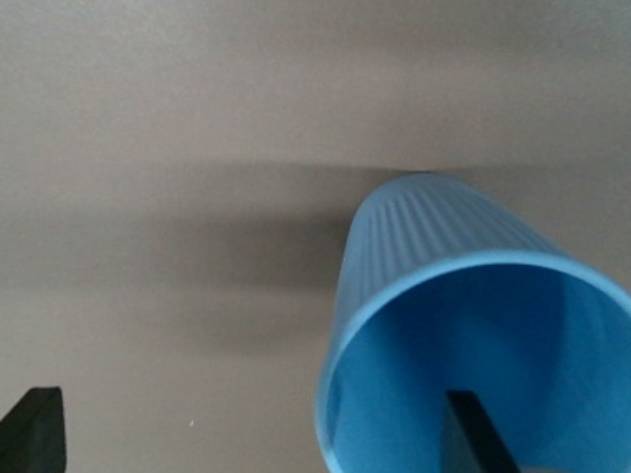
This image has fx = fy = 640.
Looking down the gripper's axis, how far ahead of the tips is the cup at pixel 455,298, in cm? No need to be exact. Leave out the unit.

8

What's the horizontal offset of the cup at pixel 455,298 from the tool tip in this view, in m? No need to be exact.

right: 0.07

